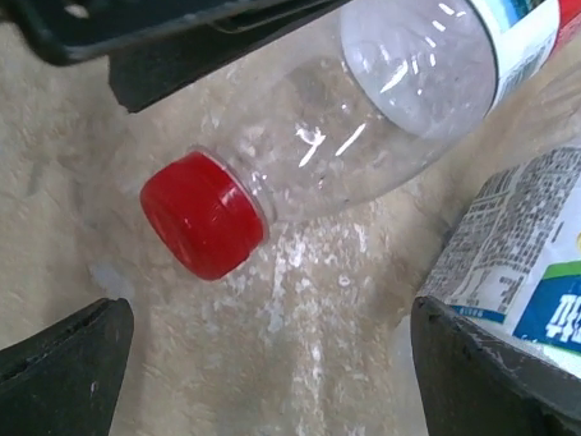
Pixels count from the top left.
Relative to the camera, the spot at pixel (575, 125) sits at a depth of 17.6cm.
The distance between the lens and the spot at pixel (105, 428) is 12.8cm.
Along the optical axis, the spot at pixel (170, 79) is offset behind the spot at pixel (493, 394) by 5.3cm.
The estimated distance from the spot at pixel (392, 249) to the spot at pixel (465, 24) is 8.5cm.
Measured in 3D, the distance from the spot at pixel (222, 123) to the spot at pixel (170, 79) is 4.7cm.
